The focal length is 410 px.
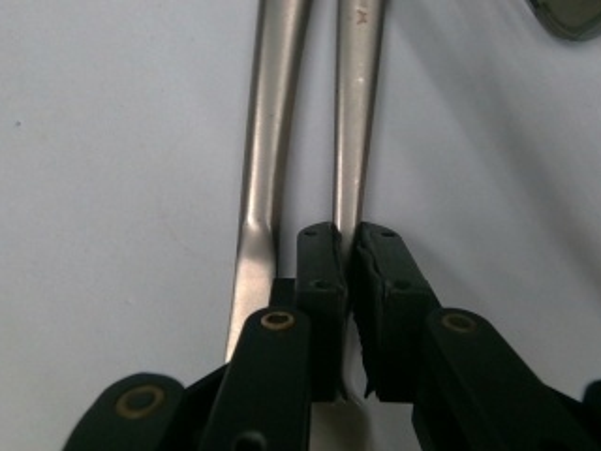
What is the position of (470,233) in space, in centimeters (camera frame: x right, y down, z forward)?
(4.4, 0.2, 10.6)

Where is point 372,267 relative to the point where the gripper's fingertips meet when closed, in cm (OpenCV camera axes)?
(0.4, 0.1, -3.5)

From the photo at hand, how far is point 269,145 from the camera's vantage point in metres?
0.104

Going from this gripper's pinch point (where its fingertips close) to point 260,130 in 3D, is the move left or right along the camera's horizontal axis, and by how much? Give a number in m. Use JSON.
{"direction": "left", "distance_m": 0.020}

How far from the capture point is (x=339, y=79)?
0.333 ft

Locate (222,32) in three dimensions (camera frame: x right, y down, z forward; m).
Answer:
(-0.020, -0.050, 0.106)

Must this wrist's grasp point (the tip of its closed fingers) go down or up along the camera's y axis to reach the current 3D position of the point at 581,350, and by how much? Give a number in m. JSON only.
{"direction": "down", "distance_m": 0.026}

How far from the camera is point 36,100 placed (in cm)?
10.7

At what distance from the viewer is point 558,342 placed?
106 millimetres

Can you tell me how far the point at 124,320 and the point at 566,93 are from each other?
130 mm

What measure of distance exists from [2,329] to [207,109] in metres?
0.081

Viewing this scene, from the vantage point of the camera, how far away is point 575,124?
0.104 metres

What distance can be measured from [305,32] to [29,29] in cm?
7.3

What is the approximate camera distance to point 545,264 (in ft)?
0.347

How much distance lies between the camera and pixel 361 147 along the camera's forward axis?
0.342 ft

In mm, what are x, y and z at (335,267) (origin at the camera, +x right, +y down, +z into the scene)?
(7, 8, 76)

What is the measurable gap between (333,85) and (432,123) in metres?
0.028

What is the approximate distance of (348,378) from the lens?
90 millimetres

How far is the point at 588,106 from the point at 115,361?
141mm

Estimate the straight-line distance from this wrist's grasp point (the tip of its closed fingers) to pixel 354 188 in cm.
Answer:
2.0

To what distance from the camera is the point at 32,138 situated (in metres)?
0.108

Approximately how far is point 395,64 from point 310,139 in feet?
0.096
